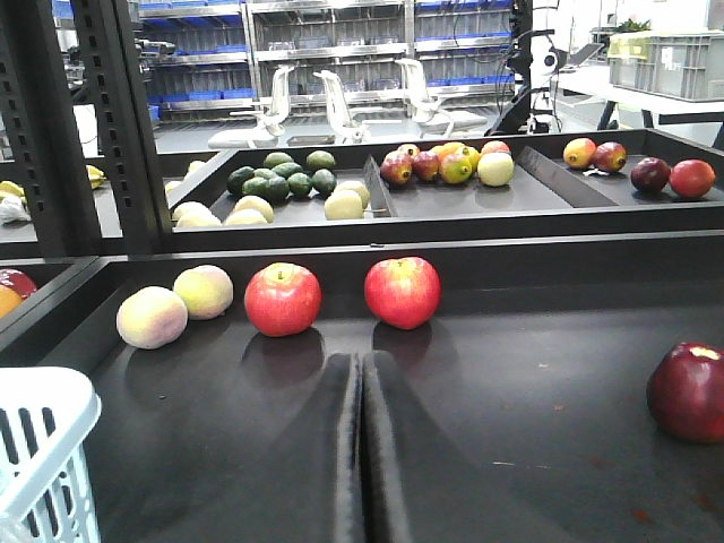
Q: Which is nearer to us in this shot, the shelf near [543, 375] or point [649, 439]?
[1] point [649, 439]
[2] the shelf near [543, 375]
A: 1
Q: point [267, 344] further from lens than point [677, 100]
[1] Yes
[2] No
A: 2
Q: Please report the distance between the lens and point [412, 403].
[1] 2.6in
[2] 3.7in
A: 2
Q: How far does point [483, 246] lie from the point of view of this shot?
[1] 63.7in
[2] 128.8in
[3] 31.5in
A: 3
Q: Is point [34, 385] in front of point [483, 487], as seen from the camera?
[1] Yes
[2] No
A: 2
